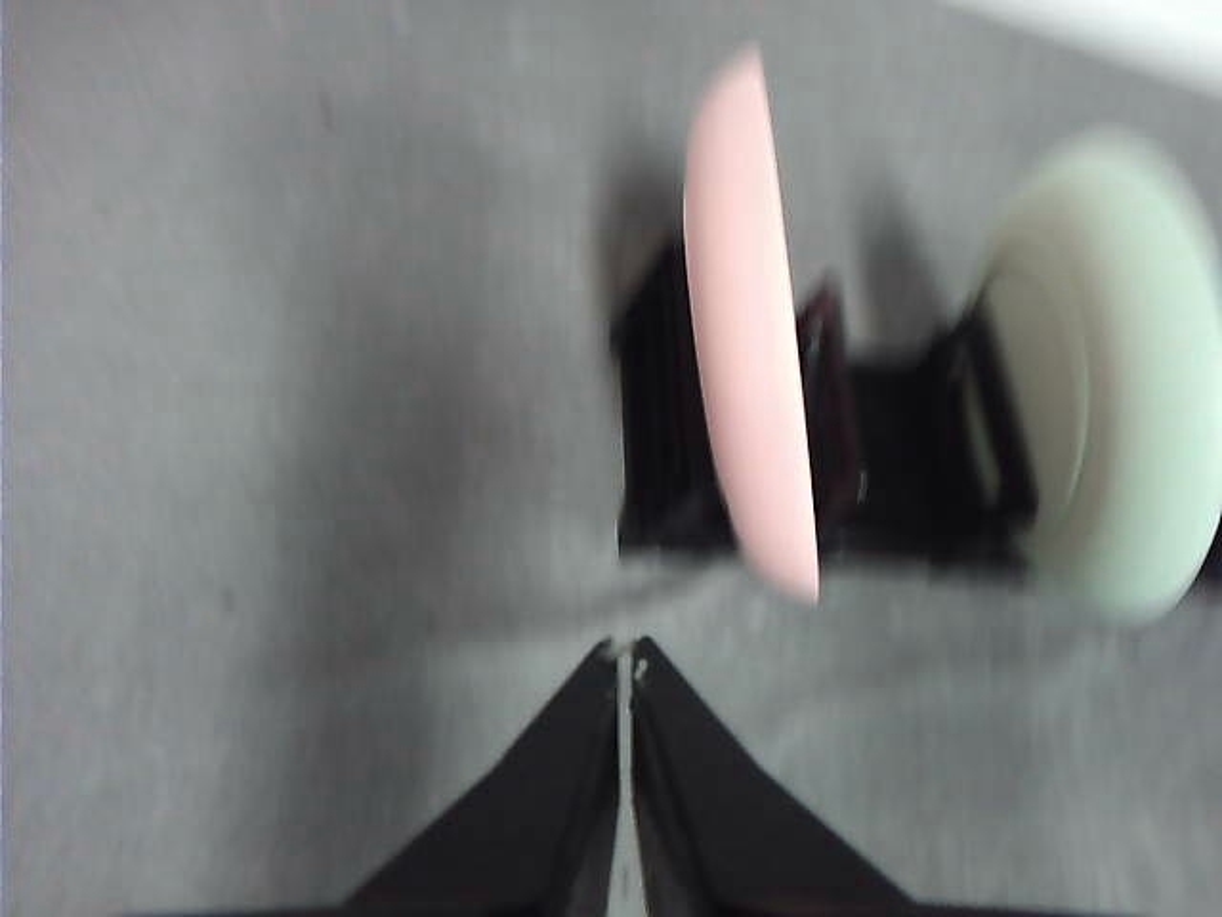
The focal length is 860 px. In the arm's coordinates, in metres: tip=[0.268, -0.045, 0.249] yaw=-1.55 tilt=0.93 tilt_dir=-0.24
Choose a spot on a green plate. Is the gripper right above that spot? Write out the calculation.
Green plate: at (1116, 373)
Where the gripper would land: (425, 852)
Error right in the image ≈ 0.188 m
Error up in the image ≈ 0.131 m
Image right, in the arm's axes = (cos(yaw), sin(yaw)) = (cos(-1.55), sin(-1.55)) = (0.021, -1.000)
Image up, in the arm's axes = (-sin(yaw), cos(yaw)) = (1.000, 0.021)
Move = error right * image right + error up * image up = 0.188 * (0.021, -1.000) + 0.131 * (1.000, 0.021) = (0.135, -0.185) m
Goal = tip + move = (0.268, -0.045) + (0.135, -0.185) = (0.403, -0.230) m
Length of the move = sqrt(0.135^2 + (-0.185)^2) = 0.229 m
Lined up (within 0.02 m)? 0.229 >= 0.02, so no
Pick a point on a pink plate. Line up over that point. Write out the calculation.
Pink plate: at (747, 323)
Where the gripper would land: (425, 852)
Error right in the image ≈ 0.057 m
Error up in the image ≈ 0.122 m
Image right, in the arm's axes = (cos(yaw), sin(yaw)) = (cos(-1.55), sin(-1.55)) = (0.021, -1.000)
Image up, in the arm's axes = (-sin(yaw), cos(yaw)) = (1.000, 0.021)
Move = error right * image right + error up * image up = 0.057 * (0.021, -1.000) + 0.122 * (1.000, 0.021) = (0.123, -0.054) m
Goal = tip + move = (0.268, -0.045) + (0.123, -0.054) = (0.391, -0.099) m
Length of the move = sqrt(0.123^2 + (-0.054)^2) = 0.134 m
Already lined up (within 0.02 m)? 0.134 >= 0.02, so no
